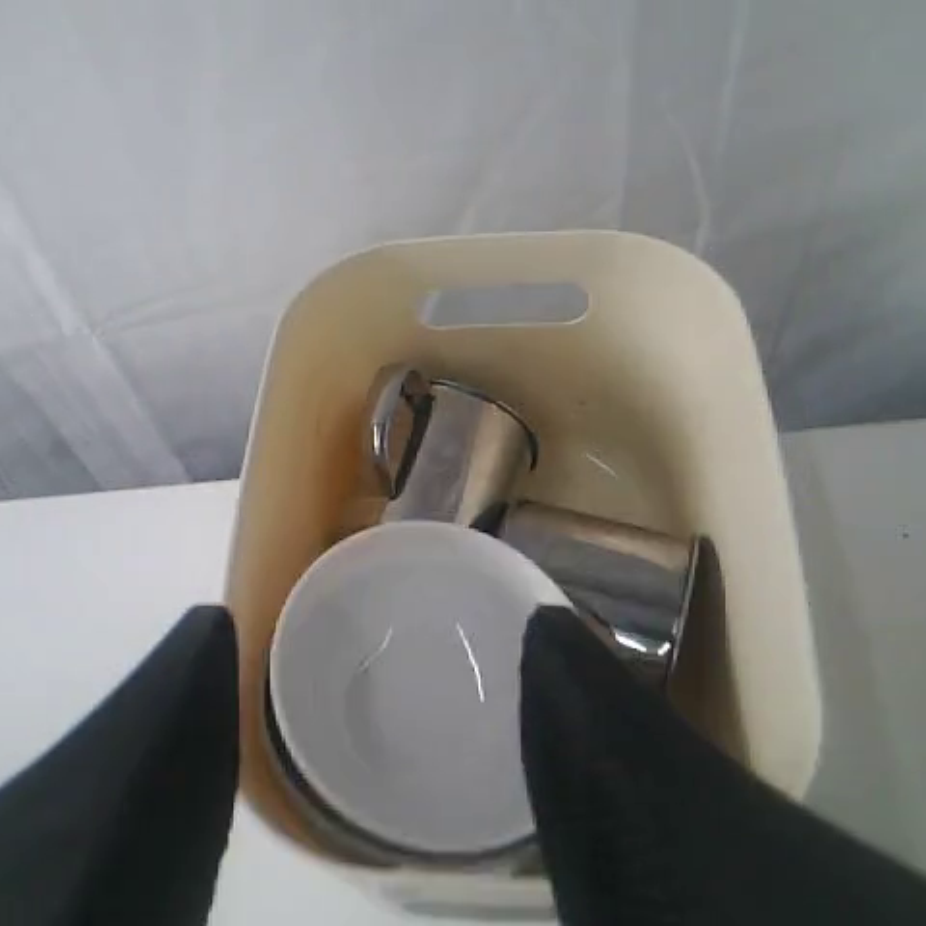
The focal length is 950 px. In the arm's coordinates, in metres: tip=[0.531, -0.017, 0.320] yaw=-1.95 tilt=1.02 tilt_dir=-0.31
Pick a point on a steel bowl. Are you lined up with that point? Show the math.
Steel bowl: pixel (315, 801)
Going straight down, the gripper lands: below the image
Error right in the image ≈ -0.035 m
Error up in the image ≈ 0.038 m
Image right, in the arm's axes = (cos(yaw), sin(yaw)) = (cos(-1.95), sin(-1.95)) = (-0.370, -0.929)
Image up, in the arm's axes = (-sin(yaw), cos(yaw)) = (0.929, -0.370)
Move = error right * image right + error up * image up = -0.035 * (-0.370, -0.929) + 0.038 * (0.929, -0.370) = (0.048, 0.018) m
New position = tip + move = (0.531, -0.017) + (0.048, 0.018) = (0.579, 0.001) m
Distance to move = sqrt(0.048^2 + 0.018^2) = 0.051 m
Lined up (within 0.02 m)? 0.051 >= 0.02, so no
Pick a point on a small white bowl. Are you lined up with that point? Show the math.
Small white bowl: pixel (409, 676)
Going straight down, the gripper lands: below the image
Error right in the image ≈ -0.007 m
Error up in the image ≈ 0.079 m
Image right, in the arm's axes = (cos(yaw), sin(yaw)) = (cos(-1.95), sin(-1.95)) = (-0.370, -0.929)
Image up, in the arm's axes = (-sin(yaw), cos(yaw)) = (0.929, -0.370)
Move = error right * image right + error up * image up = -0.007 * (-0.370, -0.929) + 0.079 * (0.929, -0.370) = (0.076, -0.023) m
New position = tip + move = (0.531, -0.017) + (0.076, -0.023) = (0.607, -0.040) m
Distance to move = sqrt(0.076^2 + (-0.023)^2) = 0.079 m
Lined up (within 0.02 m)? 0.079 >= 0.02, so no
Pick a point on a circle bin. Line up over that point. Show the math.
Circle bin: pixel (315, 386)
Going straight down, the gripper lands: below the image
Error right in the image ≈ -0.042 m
Error up in the image ≈ 0.200 m
Image right, in the arm's axes = (cos(yaw), sin(yaw)) = (cos(-1.95), sin(-1.95)) = (-0.370, -0.929)
Image up, in the arm's axes = (-sin(yaw), cos(yaw)) = (0.929, -0.370)
Move = error right * image right + error up * image up = -0.042 * (-0.370, -0.929) + 0.200 * (0.929, -0.370) = (0.201, -0.035) m
New position = tip + move = (0.531, -0.017) + (0.201, -0.035) = (0.732, -0.052) m
Distance to move = sqrt(0.201^2 + (-0.035)^2) = 0.204 m
Lined up before the move (within 0.02 m)? 0.204 >= 0.02, so no
